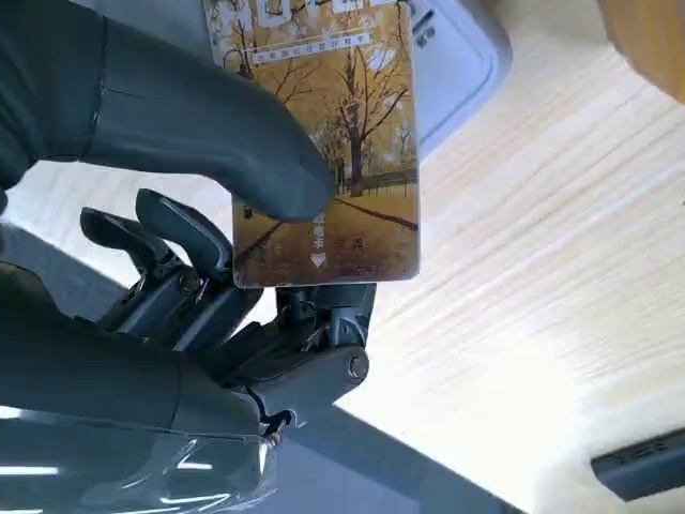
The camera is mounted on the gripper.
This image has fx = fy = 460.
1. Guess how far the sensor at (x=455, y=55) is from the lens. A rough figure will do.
The depth is 14 cm.
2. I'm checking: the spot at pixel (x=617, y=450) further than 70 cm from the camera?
No.
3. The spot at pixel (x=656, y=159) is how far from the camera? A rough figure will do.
Depth: 19 cm.
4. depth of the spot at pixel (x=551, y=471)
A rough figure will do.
The spot at pixel (x=551, y=471) sits about 36 cm away.
